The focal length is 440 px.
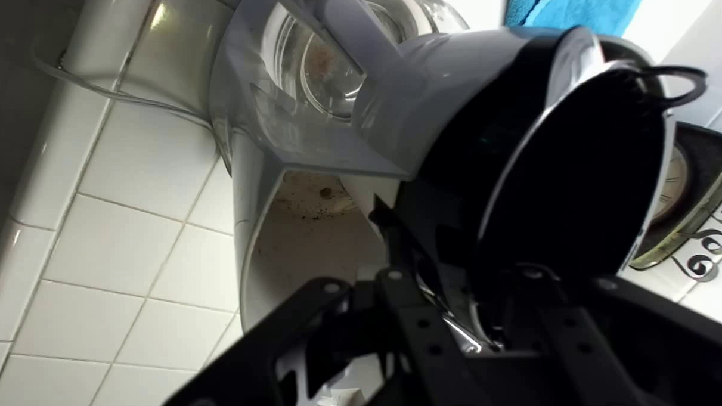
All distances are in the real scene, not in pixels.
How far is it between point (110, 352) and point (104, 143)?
0.920 feet

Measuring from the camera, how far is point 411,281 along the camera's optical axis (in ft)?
0.412

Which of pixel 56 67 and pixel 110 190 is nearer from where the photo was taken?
pixel 56 67

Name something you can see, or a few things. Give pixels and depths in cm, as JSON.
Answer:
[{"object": "strainer", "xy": [573, 182], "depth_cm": 20.7}]

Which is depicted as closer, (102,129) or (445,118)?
(445,118)

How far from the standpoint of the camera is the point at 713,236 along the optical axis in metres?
0.473

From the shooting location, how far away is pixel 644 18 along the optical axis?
0.554 metres

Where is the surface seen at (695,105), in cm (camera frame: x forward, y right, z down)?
(55.1, 42.1, -12.3)

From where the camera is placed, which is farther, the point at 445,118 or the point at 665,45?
the point at 665,45

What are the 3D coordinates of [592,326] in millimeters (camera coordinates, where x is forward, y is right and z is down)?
(96, 51, 27)

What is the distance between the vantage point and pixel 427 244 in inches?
6.38

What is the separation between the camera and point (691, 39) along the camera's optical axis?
585mm

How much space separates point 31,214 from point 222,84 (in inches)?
9.29

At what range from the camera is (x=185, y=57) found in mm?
392

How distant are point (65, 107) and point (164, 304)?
25.5cm

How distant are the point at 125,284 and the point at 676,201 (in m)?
0.630

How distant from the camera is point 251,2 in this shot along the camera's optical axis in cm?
35.3

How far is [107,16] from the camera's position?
355mm
